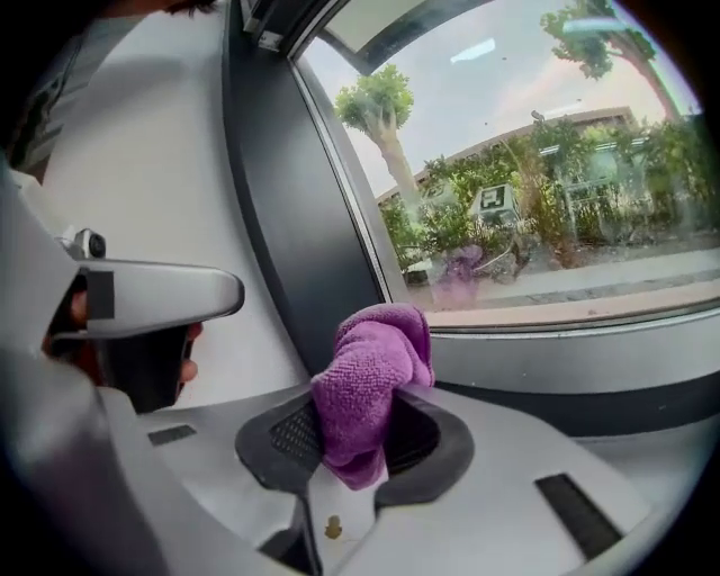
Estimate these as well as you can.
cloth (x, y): x=367, y=381
